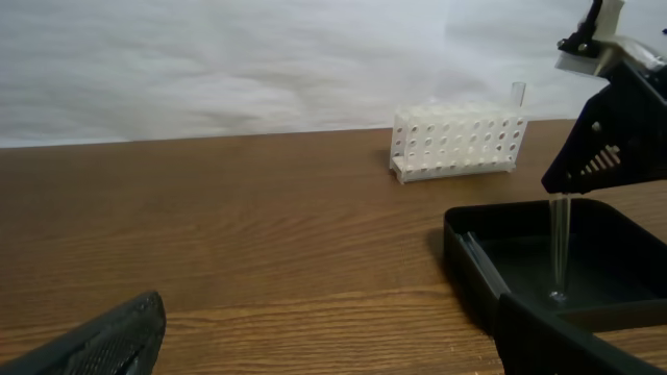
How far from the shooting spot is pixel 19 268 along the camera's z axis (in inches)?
13.44

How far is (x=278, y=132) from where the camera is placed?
24.79 inches

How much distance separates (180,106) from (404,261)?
0.459 metres

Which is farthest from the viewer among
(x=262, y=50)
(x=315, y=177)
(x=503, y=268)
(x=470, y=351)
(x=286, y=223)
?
(x=262, y=50)

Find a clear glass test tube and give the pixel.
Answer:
(560, 245)

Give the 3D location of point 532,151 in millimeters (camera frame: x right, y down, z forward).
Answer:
(346, -62, 563)

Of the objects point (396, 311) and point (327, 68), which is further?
point (327, 68)

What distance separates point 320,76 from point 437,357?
1.533 ft

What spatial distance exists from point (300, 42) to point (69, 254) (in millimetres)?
432

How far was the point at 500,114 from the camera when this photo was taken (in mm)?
457

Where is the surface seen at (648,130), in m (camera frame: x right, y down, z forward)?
(0.209, -0.037, 0.217)

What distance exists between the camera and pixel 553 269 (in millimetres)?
318

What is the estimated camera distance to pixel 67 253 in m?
0.360

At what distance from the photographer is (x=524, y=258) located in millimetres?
346

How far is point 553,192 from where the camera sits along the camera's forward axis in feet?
0.938

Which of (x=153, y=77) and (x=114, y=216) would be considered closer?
(x=114, y=216)

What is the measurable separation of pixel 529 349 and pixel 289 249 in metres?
0.302

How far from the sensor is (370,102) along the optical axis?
0.613 meters
